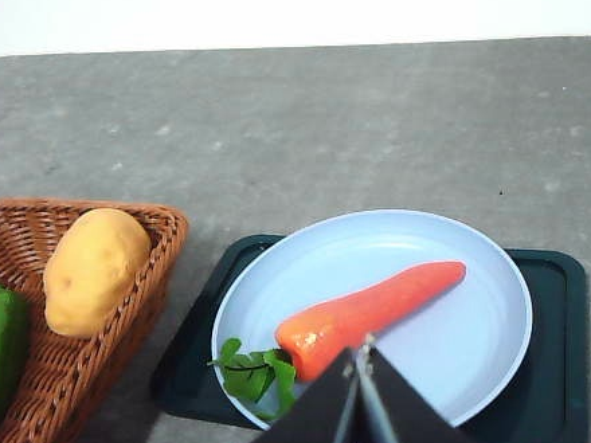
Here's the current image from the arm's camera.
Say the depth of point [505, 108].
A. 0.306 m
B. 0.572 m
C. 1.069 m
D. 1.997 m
B. 0.572 m
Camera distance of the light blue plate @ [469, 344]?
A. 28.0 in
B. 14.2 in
B. 14.2 in
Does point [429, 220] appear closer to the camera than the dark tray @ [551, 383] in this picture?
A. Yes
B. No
B. No
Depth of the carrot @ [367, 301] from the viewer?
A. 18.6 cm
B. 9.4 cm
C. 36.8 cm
C. 36.8 cm
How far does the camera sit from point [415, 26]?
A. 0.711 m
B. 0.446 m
A. 0.711 m
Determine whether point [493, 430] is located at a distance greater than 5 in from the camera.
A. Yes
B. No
A. Yes
